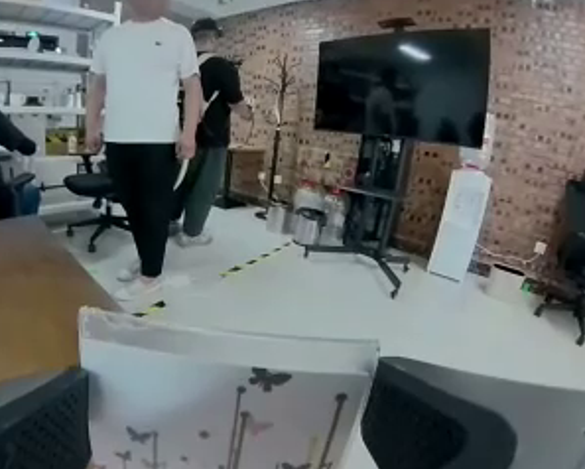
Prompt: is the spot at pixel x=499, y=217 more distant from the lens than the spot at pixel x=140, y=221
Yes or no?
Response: Yes

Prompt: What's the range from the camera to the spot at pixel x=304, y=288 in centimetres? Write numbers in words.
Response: One hundred ninety-two centimetres

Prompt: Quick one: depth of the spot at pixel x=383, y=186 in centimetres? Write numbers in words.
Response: Two hundred forty-five centimetres

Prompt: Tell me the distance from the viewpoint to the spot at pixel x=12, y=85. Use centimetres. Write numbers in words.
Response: Two hundred twenty-one centimetres

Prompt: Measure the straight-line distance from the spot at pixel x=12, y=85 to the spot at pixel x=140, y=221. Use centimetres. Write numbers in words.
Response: Three hundred centimetres

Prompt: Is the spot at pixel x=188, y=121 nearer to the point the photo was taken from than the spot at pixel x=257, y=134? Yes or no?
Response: Yes

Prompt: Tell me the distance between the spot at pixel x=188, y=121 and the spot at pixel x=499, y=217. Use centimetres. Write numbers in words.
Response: Two hundred fifty-eight centimetres

